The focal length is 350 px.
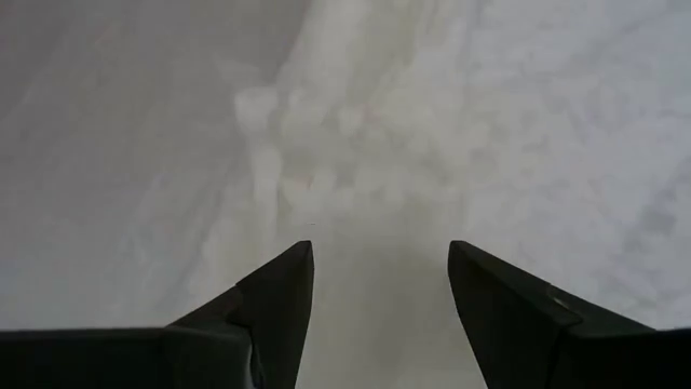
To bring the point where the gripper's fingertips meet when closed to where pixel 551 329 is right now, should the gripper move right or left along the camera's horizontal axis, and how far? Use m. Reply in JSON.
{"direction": "right", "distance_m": 0.025}

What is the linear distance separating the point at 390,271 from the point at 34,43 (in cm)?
22.3

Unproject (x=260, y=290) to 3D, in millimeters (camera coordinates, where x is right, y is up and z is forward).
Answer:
(-18, -19, 73)

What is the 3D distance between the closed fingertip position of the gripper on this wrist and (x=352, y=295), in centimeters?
7.0

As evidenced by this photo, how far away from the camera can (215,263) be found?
0.170 metres

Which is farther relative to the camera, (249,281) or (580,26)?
(580,26)

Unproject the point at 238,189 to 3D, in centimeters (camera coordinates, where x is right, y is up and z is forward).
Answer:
(-5.6, 0.4, 17.9)

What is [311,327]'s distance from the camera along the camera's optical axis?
16.8cm

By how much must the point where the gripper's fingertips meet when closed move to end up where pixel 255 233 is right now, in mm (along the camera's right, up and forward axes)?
(-57, 1, 65)

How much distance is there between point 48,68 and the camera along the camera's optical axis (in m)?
0.182

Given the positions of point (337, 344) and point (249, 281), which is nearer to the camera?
point (249, 281)

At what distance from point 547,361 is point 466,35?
0.203 metres

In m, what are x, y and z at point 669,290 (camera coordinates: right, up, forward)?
(0.177, -0.051, 0.191)

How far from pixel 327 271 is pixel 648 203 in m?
0.190

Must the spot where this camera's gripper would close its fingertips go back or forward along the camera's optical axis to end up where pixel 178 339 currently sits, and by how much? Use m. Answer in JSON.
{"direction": "back", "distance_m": 0.071}

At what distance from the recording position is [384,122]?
0.639 feet

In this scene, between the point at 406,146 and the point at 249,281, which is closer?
the point at 249,281

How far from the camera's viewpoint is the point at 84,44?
18.7 cm

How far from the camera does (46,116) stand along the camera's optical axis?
177mm

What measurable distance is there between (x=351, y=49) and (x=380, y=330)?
6.11 inches

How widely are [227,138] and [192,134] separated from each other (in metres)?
0.018

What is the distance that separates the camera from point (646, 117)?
214mm

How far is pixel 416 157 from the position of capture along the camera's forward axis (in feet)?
0.630

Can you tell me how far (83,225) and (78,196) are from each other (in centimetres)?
1.5

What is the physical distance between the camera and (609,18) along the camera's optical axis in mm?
229
